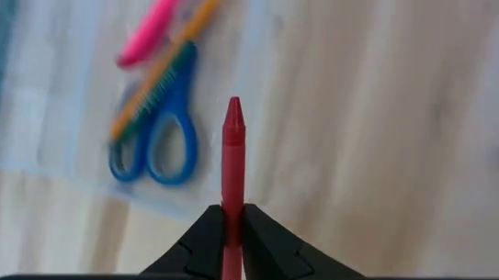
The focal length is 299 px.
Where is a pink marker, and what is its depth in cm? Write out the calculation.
Position in the image: (147, 32)
Endpoints: (138, 25), (162, 41)
Span in pixels = √((162 - 138)² + (41 - 25)²) = 29 px
Physical span ≈ 1.8 cm
Depth = focal length · physical span / span in pixels = 299 · 1.8 / 29 = 18.6 cm
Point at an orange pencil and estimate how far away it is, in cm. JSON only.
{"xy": [170, 64], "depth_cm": 18.9}
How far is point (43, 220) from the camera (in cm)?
27.6
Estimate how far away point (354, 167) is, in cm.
14.6
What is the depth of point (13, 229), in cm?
30.3
